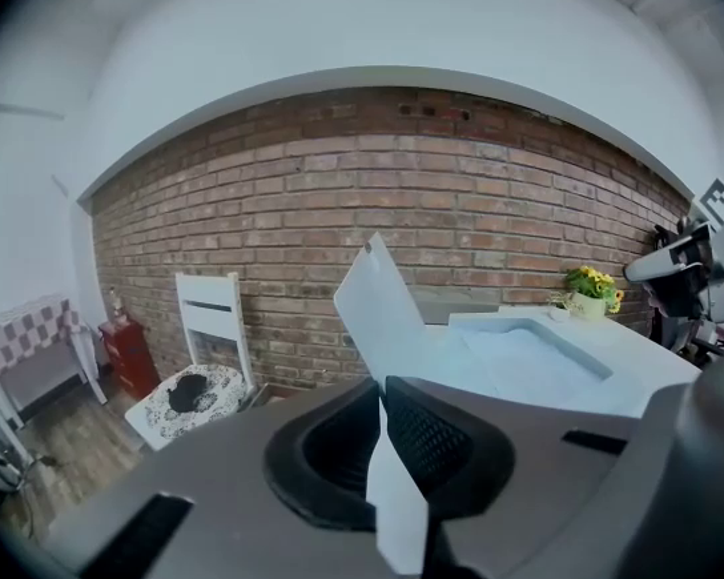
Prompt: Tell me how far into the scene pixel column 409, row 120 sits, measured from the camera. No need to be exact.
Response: About 0.48 m from the camera.

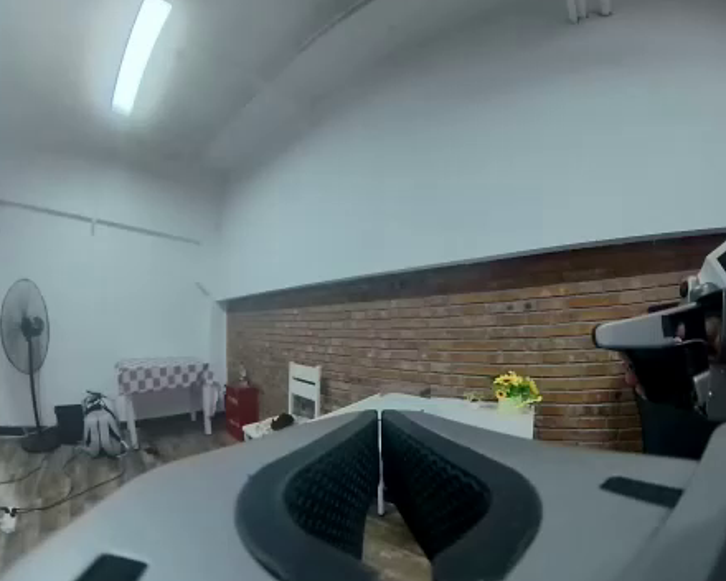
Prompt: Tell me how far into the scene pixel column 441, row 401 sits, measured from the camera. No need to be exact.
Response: About 1.12 m from the camera.

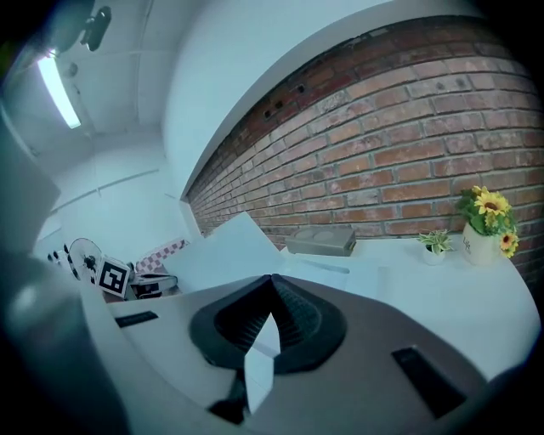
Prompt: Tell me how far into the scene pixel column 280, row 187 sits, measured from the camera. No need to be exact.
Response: About 0.62 m from the camera.

